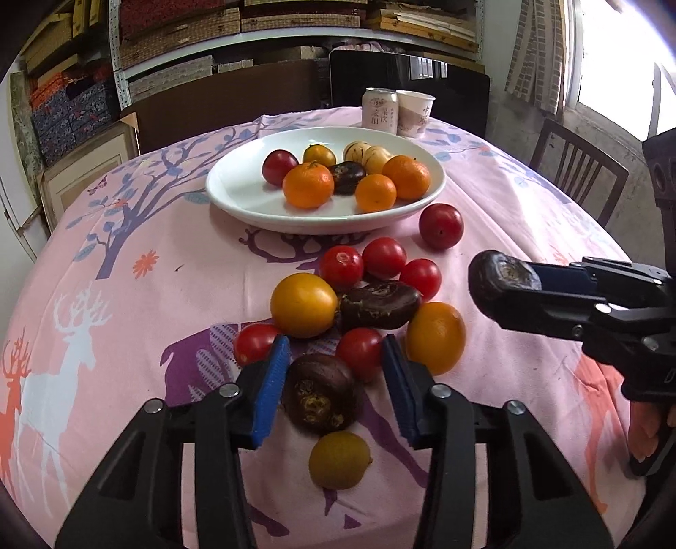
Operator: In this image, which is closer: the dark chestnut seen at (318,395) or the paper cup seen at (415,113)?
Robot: The dark chestnut.
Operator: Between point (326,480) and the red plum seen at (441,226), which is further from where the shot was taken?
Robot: The red plum seen at (441,226).
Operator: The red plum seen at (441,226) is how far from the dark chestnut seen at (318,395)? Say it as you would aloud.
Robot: Sixteen centimetres.
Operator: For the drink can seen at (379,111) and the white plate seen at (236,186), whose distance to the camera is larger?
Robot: The drink can.
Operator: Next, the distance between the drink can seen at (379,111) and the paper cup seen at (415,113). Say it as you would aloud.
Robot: Seven centimetres.
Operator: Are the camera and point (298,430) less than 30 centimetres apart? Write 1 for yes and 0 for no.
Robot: 1
